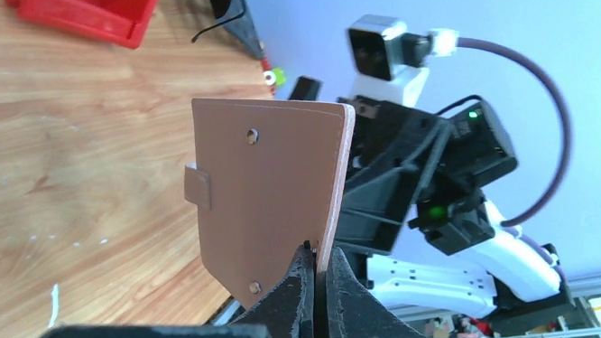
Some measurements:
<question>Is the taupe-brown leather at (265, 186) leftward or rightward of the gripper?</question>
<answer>Left, I think.</answer>
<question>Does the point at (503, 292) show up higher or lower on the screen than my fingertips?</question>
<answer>In the photo, the point at (503, 292) appears lower than the fingertips.</answer>
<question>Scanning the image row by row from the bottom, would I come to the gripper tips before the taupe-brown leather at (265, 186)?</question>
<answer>Yes.</answer>
